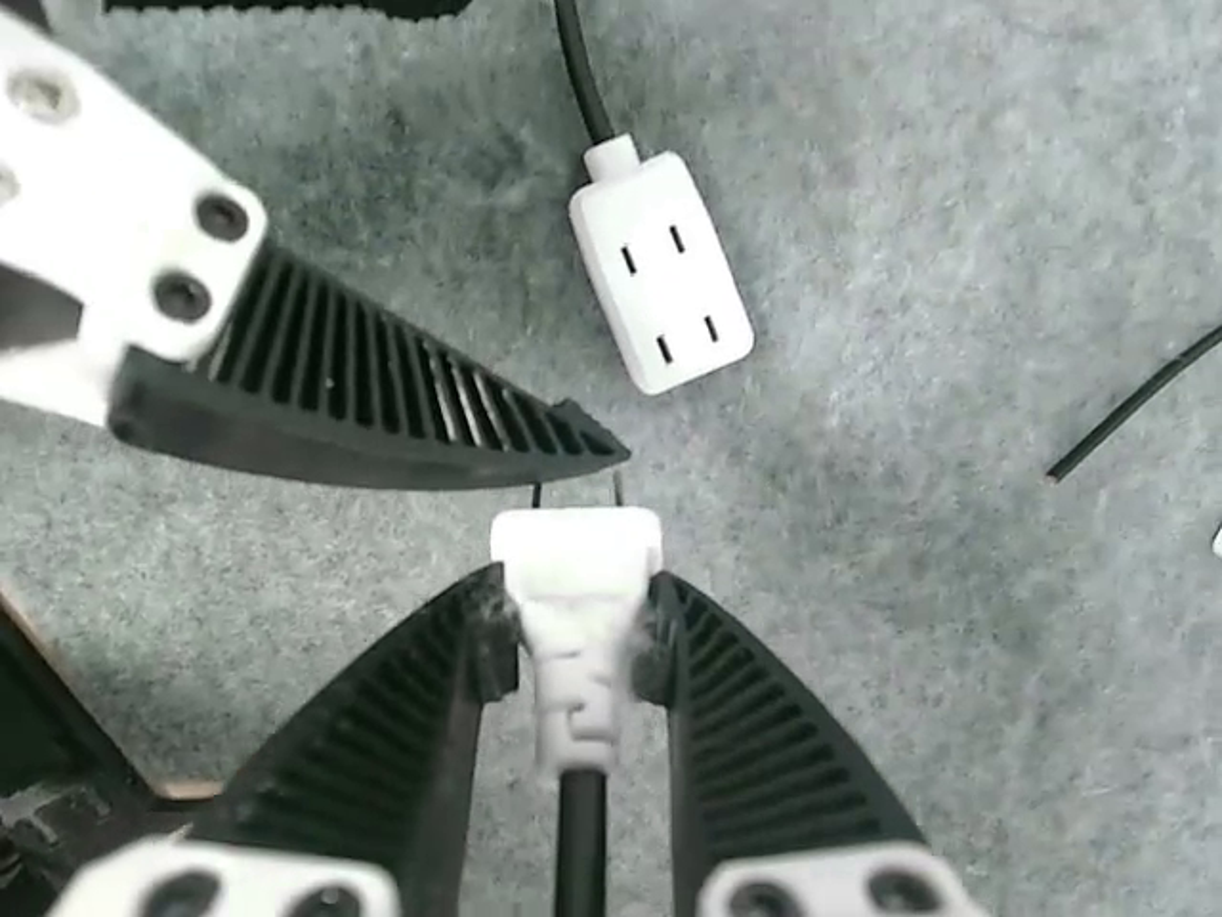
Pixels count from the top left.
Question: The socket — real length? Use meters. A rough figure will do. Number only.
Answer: 0.06

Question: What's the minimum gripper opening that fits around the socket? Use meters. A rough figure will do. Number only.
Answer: 0.03

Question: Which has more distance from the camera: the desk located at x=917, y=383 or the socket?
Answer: desk

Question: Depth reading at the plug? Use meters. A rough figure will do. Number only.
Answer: 0.12

